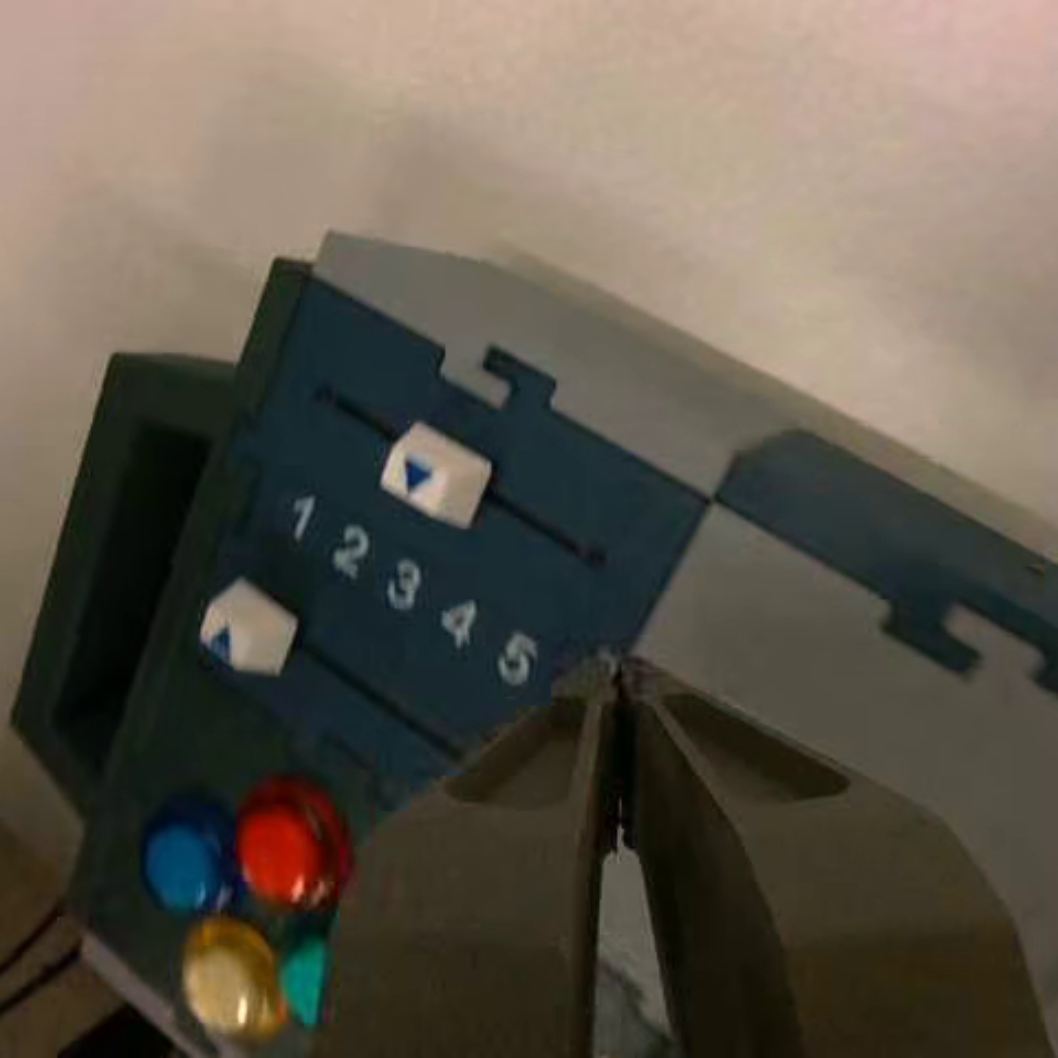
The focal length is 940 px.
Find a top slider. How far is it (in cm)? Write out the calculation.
Position in the image: (437, 472)
Edge pixels: (391, 449), (479, 500)
Size in the image = sqrt((479 - 391)^2 + (500 - 449)^2) = 102 px
Physical size ≈ 2.1 cm
Distance = focal length * physical size / size in the image = 940 * 2.1 / 102 = 19.4 cm
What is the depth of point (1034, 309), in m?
0.229
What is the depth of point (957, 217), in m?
0.233
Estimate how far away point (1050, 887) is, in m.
0.166
